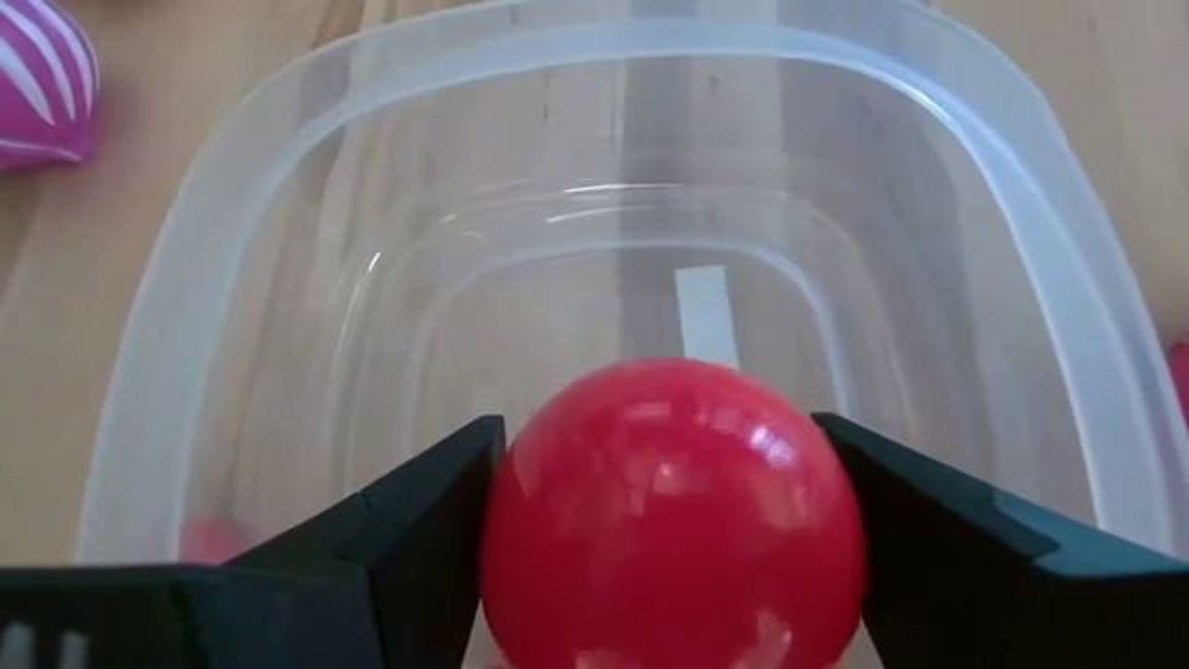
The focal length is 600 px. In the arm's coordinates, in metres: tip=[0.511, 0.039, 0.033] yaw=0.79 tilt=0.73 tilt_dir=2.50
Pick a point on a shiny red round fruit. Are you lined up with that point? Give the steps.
Shiny red round fruit: pixel (673, 510)
Going straight down, the gripper lands at: (661, 440)
Offset right in the picture ≈ 0.003 m
Offset up in the picture ≈ -0.016 m
Picture right, in the arm's axes = (cos(yaw), sin(yaw)) = (cos(0.79), sin(0.79)) = (0.704, 0.710)
Picture up, in the arm's axes = (-sin(yaw), cos(yaw)) = (-0.710, 0.704)
Move = offset right × picture right + offset up × picture up = 0.003 × (0.704, 0.710) + (-0.016) × (-0.710, 0.704) = (0.013, -0.009) m
Target = tip + move = (0.511, 0.039) + (0.013, -0.009) = (0.524, 0.030) m
Length of the move = √(0.013² + (-0.009)²) = 0.016 m
Lined up (within 0.02 m)? 0.016 < 0.02, so yes
